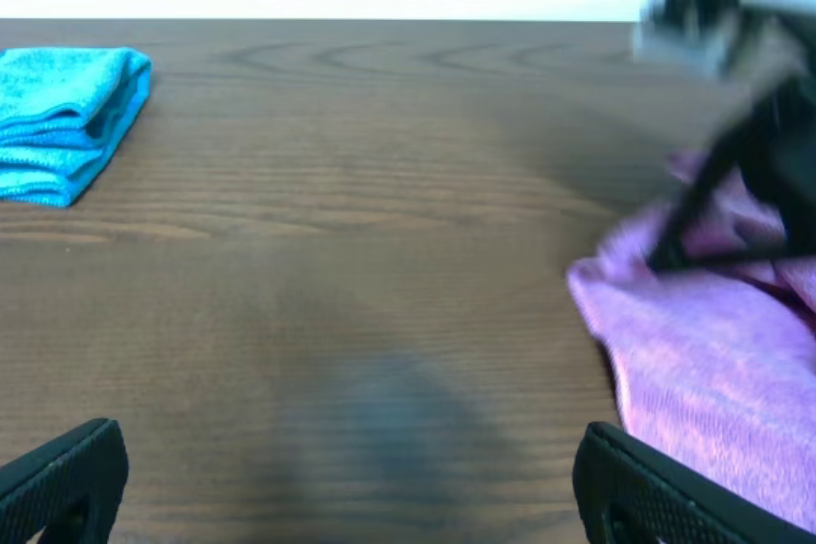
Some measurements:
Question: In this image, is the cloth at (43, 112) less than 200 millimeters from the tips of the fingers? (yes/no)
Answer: No.

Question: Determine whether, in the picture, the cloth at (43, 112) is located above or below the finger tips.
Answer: Above.

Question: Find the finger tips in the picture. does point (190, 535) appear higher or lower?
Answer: Lower.

